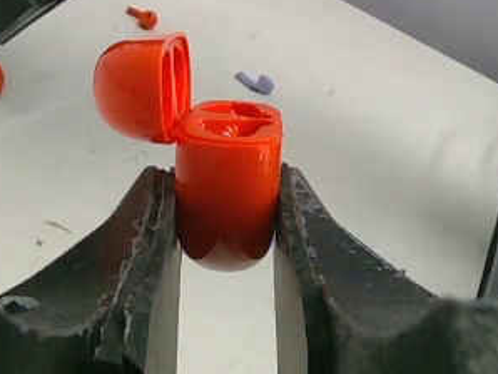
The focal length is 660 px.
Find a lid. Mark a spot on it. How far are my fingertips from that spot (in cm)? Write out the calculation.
Where the fingertips would meet: at (230, 183), depth: about 14.9 cm
Lid: at (141, 84), depth: about 12.2 cm
Ahead = object depth - fingertip depth = 12.2 - 14.9 = -2.7 cm
Right of the fingertips: about -1.6 cm
Down from the fingertips: about -2.2 cm
Distance = sqrt(ahead^2 + right^2 + down^2) = sqrt((-2.7)^2 + (-1.6)^2 + (-2.2)^2) = 3.8 cm
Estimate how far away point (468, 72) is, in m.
0.714
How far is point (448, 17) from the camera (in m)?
0.754
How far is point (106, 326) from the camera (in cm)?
6.3
